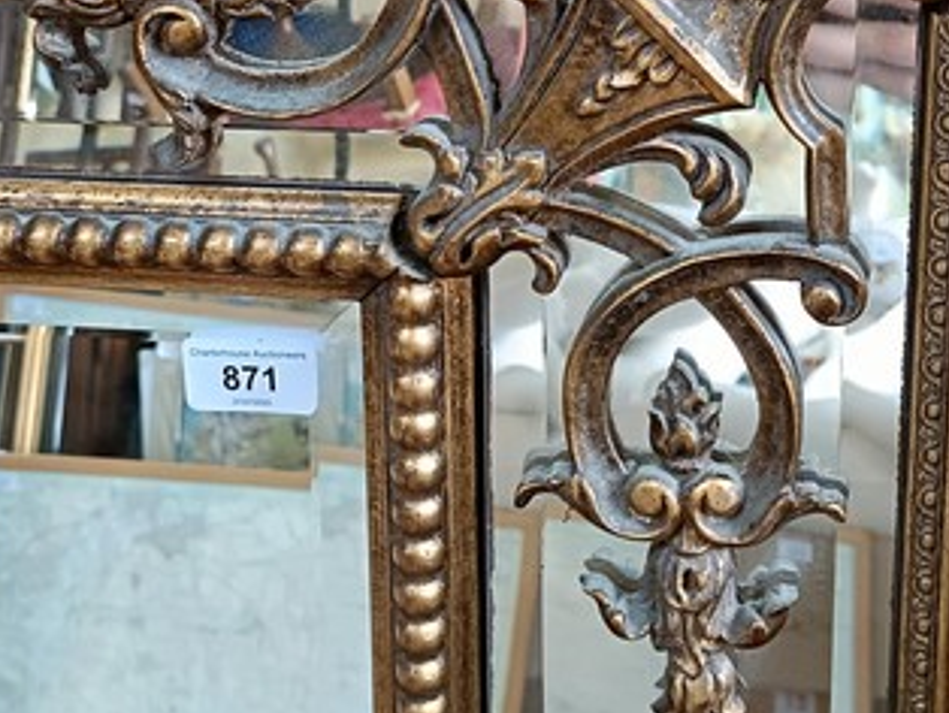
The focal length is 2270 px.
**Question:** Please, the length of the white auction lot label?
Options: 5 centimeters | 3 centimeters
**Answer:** 5 centimeters

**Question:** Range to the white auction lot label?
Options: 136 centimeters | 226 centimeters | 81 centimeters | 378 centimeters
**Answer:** 81 centimeters

